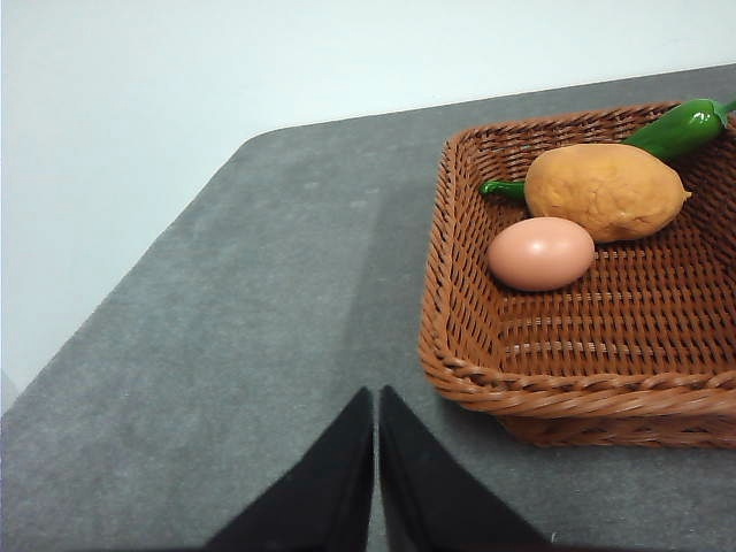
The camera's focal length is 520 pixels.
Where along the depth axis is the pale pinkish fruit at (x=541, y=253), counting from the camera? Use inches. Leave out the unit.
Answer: 11.5
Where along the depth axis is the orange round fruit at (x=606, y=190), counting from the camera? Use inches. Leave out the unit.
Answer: 12.1
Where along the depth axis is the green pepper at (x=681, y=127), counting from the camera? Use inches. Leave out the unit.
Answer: 13.5
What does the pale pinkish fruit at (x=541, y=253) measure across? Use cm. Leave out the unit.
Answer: 6.0
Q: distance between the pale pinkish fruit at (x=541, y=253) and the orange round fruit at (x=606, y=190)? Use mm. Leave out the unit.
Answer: 59
